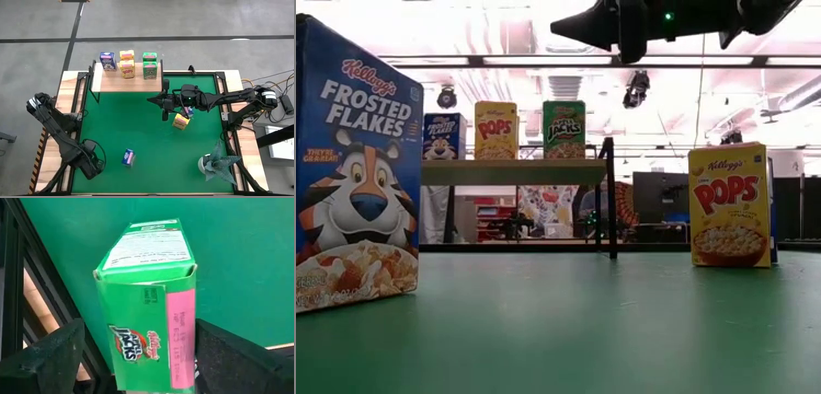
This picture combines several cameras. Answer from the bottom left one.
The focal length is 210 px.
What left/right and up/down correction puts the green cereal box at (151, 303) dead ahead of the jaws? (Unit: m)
Depth aside, aligning with the green cereal box at (151, 303) needs a move of 0.00 meters right and 0.02 meters up.
